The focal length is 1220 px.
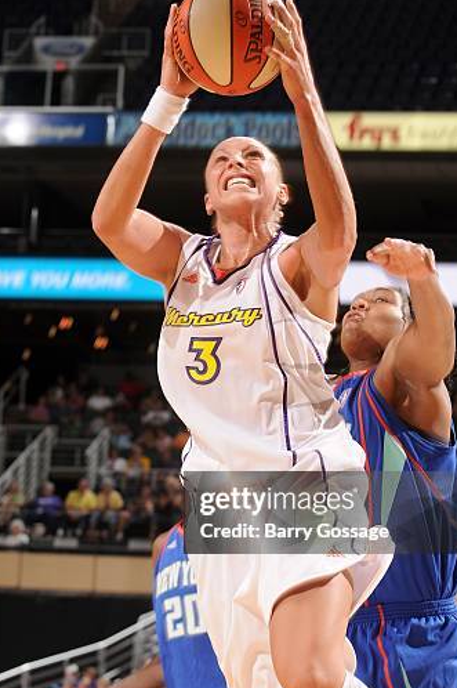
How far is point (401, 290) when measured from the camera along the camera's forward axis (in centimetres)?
425

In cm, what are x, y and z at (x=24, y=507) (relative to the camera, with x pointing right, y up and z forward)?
(-232, -186, 1391)

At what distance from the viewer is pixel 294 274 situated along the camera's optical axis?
3213 mm

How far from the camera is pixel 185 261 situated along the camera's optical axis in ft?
11.3

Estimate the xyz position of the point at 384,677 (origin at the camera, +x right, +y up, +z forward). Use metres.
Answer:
(0.45, -0.97, 3.53)

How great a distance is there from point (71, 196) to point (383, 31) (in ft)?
18.1

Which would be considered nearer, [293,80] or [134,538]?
[293,80]

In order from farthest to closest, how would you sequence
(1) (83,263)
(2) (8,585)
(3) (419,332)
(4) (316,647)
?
(1) (83,263)
(2) (8,585)
(3) (419,332)
(4) (316,647)

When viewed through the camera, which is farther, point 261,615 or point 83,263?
point 83,263

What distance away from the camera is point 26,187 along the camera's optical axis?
1746 centimetres

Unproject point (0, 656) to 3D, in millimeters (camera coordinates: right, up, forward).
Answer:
(-2371, -3254, 12714)

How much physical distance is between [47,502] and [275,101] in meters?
6.67

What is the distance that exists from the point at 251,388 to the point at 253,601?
21.2 inches

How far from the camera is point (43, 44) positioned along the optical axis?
1755cm

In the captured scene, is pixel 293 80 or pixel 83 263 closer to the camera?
pixel 293 80

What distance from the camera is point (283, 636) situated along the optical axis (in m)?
2.90

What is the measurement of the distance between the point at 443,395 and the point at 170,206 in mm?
15258

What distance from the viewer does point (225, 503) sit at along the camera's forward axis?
317 centimetres

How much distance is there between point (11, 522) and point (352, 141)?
6245 millimetres

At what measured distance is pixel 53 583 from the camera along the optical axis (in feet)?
43.0

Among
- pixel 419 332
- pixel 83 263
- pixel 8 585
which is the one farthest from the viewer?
pixel 83 263

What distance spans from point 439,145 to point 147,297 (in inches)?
163

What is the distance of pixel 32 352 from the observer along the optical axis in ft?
63.2
